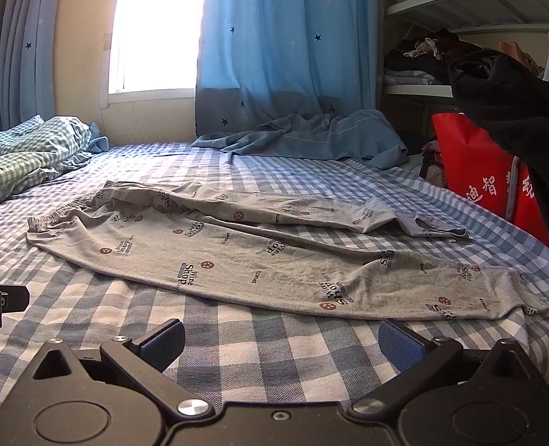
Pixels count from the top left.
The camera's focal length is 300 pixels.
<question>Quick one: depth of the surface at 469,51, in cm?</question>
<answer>approx. 89.7 cm</answer>
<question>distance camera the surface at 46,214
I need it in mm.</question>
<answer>approx. 497 mm</answer>
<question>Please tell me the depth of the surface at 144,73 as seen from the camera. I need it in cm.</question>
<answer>approx. 136.5 cm</answer>
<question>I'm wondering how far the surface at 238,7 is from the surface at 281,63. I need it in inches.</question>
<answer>approx. 15.2 in</answer>
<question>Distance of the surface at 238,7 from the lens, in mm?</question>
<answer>approx. 1225 mm</answer>
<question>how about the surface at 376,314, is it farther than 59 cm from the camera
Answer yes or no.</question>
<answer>no</answer>
